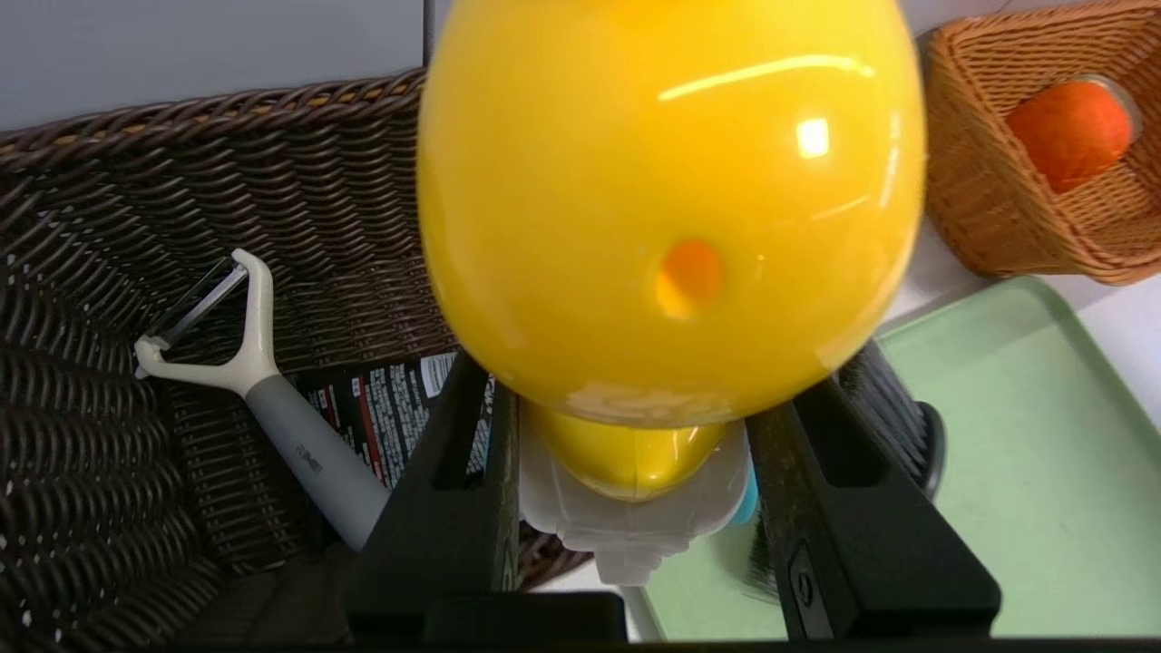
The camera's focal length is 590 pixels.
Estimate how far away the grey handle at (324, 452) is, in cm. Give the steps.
True size ≈ 2.2 cm
Opposite edges: (296, 476), (341, 439)
Size in the image = √((341 - 296)² + (476 - 439)²) = 58 px
Depth = focal length × true size / size in the image = 590 × 2.2 / 58 = 22.4 cm
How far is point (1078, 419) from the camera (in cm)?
39.0
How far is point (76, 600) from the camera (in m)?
0.180
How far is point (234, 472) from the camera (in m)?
0.256
